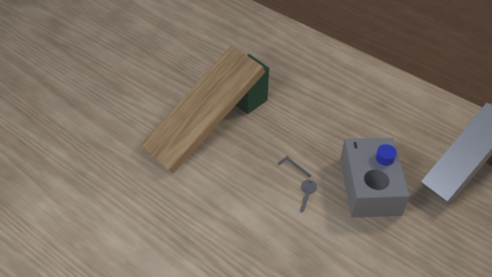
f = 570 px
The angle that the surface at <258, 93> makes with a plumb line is 0°.
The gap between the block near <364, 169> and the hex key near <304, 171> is 47mm.
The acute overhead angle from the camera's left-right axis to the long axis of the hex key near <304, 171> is 46°.
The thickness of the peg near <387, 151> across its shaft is 26mm.
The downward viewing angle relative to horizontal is 49°.
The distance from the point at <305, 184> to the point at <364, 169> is 89mm.
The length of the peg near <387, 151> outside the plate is 15mm.
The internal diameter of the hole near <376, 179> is 34mm.
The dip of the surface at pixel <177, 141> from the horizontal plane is 24°.
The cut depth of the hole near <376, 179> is 29mm.
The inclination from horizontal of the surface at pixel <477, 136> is 33°.
